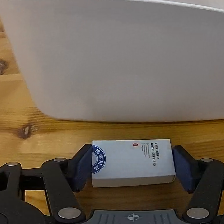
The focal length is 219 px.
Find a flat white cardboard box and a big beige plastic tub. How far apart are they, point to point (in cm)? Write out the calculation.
Flat white cardboard box: at (133, 162), depth ≈ 13.9 cm
Big beige plastic tub: at (149, 58), depth ≈ 12.0 cm
Offset in the image plane ≈ 6.5 cm
Depth offset = 13.9 − 12.0 = 1.9 cm
Straight-line distance = √(offset in the image plane² + depth offset²) = √(6.5² + 1.9²) = 6.8 cm
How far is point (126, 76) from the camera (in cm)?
13.2
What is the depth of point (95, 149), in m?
0.142
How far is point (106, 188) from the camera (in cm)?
15.0
